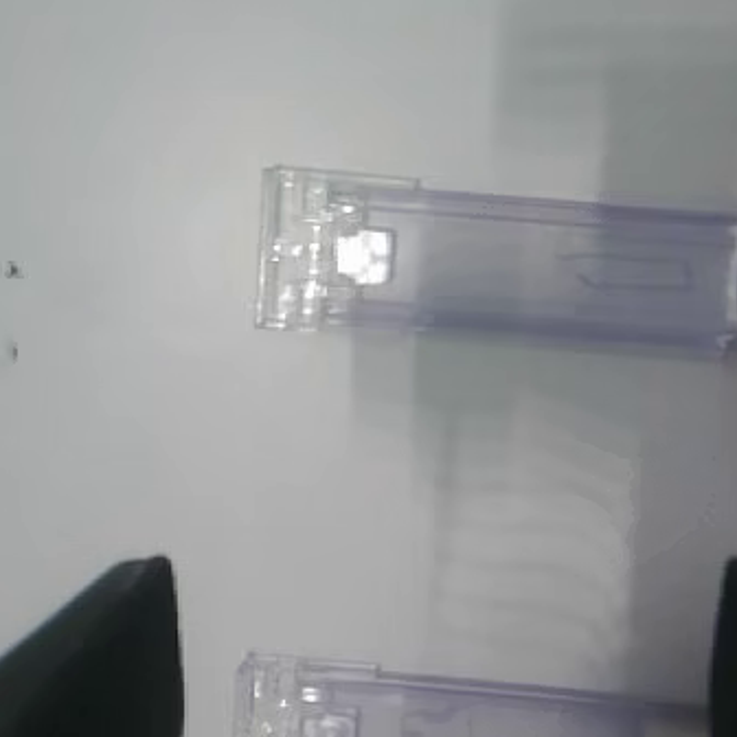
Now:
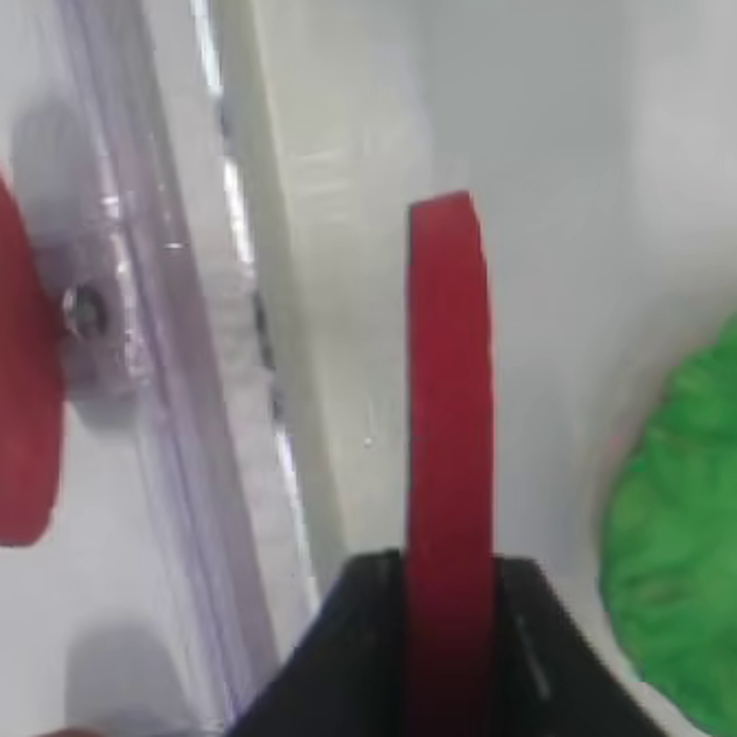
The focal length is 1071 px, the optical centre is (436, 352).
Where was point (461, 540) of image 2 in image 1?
moved
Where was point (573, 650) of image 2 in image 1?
on the gripper
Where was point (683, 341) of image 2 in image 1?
out of view
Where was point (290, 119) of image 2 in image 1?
out of view
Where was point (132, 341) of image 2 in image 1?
out of view
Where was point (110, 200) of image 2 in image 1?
out of view
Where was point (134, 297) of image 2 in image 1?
out of view
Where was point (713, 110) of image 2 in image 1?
out of view
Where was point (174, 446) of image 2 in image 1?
out of view
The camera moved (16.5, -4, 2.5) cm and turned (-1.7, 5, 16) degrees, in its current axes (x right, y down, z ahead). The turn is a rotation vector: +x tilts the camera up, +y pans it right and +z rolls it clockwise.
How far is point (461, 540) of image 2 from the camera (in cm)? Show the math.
In image 1: it moved, so can't triangulate
Estimated depth ≈ 10.0 cm
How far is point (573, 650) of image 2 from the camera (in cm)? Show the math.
In image 1: it moves with the camera, so can't triangulate
Estimated depth ≈ 9.4 cm
